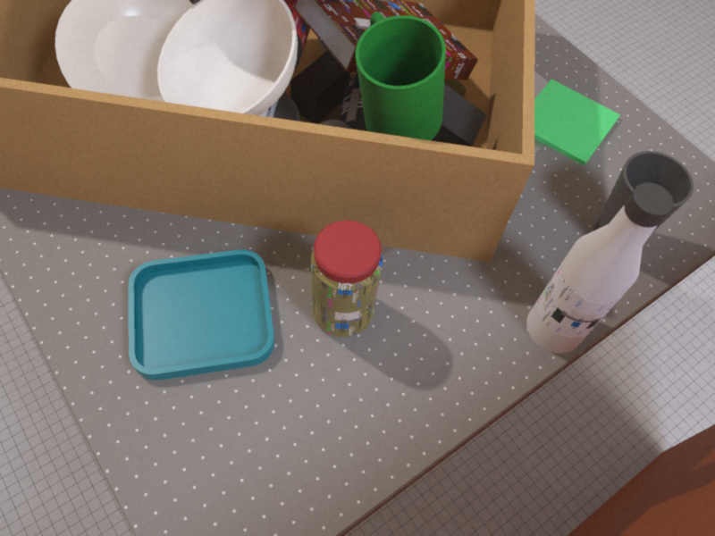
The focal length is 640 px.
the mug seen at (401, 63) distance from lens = 63 centimeters
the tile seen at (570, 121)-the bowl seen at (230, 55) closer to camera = The bowl
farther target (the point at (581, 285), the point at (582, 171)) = The point at (582, 171)
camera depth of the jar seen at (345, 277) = 55 centimeters
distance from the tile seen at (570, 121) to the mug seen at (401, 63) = 30 centimeters
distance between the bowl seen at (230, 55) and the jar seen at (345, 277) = 30 centimeters
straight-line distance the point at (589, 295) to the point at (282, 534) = 34 centimeters
